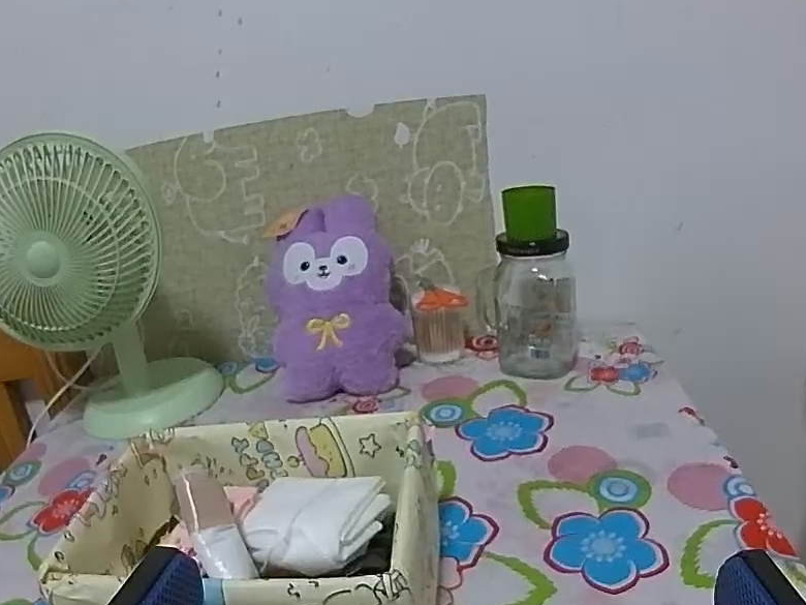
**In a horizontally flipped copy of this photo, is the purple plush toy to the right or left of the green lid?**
right

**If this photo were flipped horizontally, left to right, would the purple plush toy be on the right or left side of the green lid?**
right

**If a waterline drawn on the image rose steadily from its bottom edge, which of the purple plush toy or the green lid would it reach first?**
the purple plush toy

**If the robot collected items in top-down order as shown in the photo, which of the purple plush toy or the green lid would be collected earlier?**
the green lid

